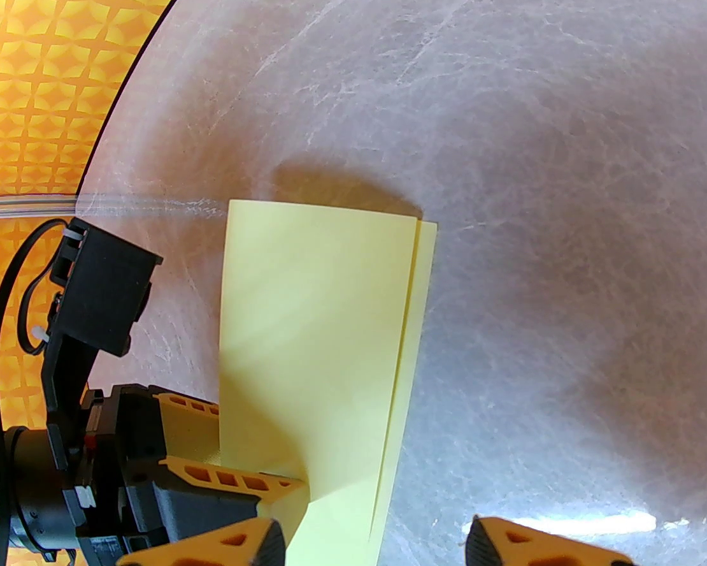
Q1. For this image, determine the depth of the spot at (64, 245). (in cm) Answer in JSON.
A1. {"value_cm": 13.4}

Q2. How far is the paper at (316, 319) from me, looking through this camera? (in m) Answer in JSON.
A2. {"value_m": 0.160}

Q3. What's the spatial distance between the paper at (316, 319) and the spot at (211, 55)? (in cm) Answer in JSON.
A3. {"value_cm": 22.3}

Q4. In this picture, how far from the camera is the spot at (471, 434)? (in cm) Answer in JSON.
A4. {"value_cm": 12.8}

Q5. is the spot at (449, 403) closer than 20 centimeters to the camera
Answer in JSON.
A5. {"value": true}

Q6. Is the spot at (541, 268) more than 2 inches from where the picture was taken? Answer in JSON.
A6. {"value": true}

